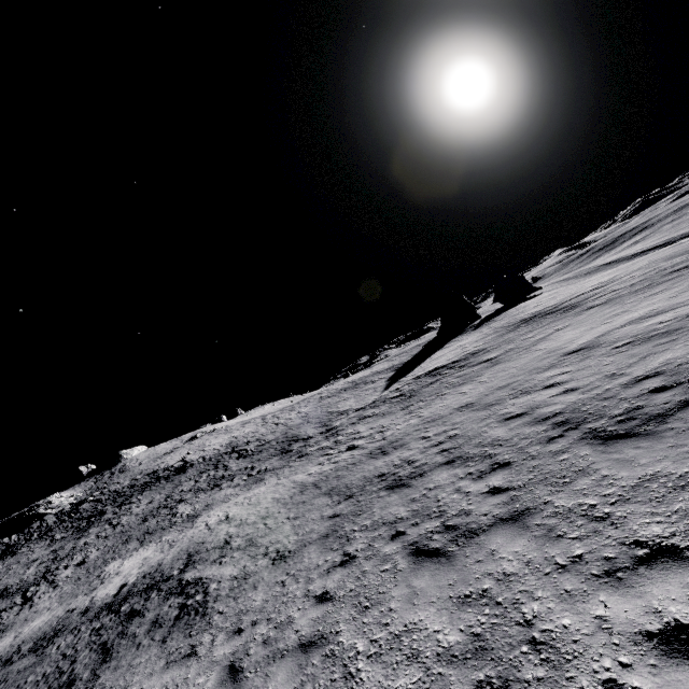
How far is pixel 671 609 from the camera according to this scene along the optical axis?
3.32 m

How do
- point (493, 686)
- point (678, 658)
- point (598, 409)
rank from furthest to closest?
point (598, 409) → point (493, 686) → point (678, 658)

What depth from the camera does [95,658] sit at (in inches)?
403

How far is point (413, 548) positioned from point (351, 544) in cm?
229

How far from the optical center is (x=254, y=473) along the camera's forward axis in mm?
26453

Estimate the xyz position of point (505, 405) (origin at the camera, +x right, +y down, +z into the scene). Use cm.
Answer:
(564, 213, 1208)

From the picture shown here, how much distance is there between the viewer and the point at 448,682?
3881 millimetres

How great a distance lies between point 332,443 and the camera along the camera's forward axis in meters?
22.4

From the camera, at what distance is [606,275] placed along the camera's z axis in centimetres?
3017

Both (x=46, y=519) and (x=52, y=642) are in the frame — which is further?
(x=46, y=519)

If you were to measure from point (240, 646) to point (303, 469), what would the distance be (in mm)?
12694

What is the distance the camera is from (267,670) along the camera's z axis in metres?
5.82

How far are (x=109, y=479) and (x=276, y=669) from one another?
2366 inches

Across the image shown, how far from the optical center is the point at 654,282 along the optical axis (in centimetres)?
1739

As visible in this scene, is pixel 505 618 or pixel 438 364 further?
pixel 438 364

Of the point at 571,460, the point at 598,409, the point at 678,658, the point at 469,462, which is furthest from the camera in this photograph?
the point at 469,462

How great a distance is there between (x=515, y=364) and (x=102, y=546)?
104 feet

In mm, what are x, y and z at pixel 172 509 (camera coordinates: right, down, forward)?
(-13458, 12952, 27000)

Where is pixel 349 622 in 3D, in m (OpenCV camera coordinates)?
(0.08, 4.67, 5.79)

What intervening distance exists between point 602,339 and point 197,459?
43732 millimetres

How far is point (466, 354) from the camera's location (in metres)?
27.9

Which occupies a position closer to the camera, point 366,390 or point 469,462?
point 469,462

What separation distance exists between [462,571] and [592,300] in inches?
880
